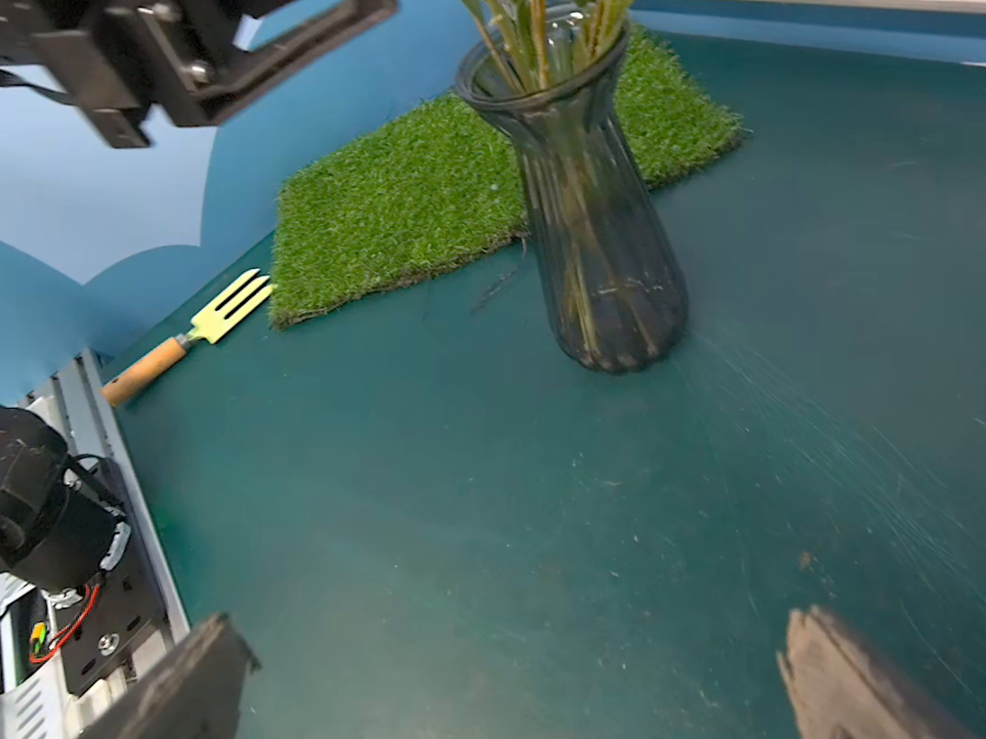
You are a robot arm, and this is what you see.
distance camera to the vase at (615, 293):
0.397m
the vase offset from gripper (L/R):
0.071m to the right
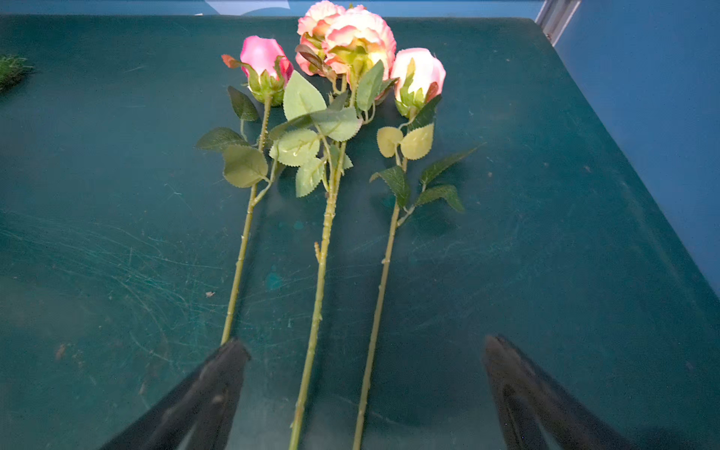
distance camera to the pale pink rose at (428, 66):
0.248m
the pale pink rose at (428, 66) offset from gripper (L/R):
0.066m to the right
